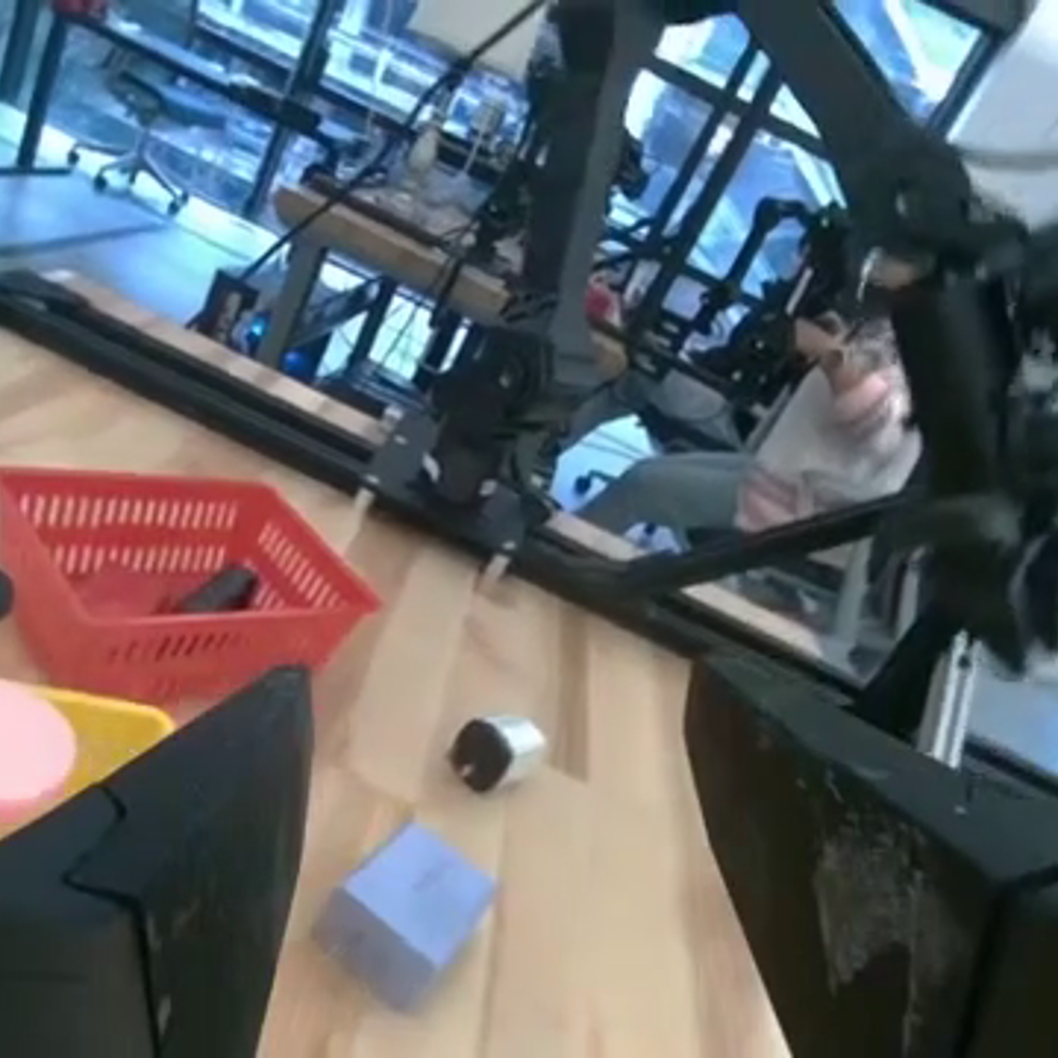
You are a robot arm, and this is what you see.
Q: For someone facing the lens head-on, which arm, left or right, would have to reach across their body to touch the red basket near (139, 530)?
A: Left.
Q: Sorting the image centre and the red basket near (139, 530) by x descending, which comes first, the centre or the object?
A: The centre.
